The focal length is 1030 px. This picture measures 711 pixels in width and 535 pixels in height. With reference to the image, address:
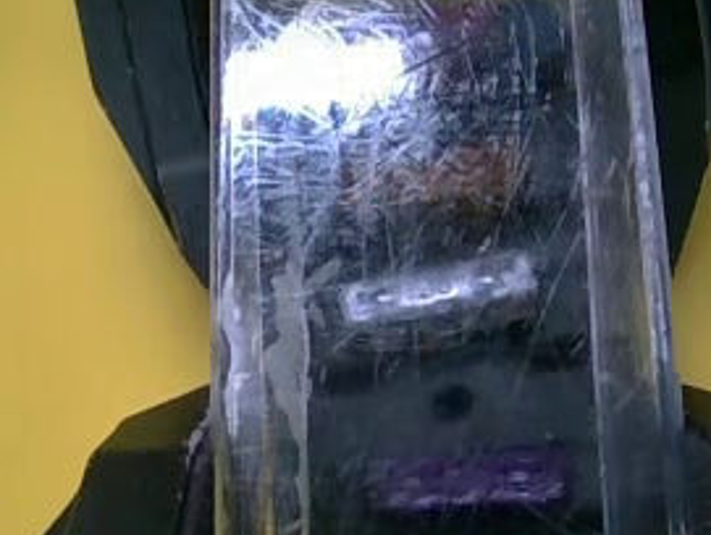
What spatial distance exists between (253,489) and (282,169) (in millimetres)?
29

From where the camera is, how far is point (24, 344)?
5.38 inches

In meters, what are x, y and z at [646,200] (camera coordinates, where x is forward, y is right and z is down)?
(0.093, 0.026, -0.006)

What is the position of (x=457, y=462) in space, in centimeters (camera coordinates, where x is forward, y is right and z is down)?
(8.8, 0.9, 1.7)

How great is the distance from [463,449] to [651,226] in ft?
0.087

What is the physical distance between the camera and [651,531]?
8.5 centimetres

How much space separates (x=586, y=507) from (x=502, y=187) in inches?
1.15

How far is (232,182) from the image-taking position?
0.093m

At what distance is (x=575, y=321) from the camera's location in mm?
91

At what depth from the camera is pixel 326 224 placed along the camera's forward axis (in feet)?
0.302

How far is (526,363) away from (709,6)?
5.2 cm

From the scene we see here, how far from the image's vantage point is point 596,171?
0.307ft

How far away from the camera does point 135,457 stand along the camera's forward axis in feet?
0.264

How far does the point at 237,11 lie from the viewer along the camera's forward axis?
0.096 metres

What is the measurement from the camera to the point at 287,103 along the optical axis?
0.095m

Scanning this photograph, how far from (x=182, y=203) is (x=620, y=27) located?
0.054m

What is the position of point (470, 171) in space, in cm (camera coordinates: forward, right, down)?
(9.3, 1.0, -0.8)

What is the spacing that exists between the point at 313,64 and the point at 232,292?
2.3 centimetres
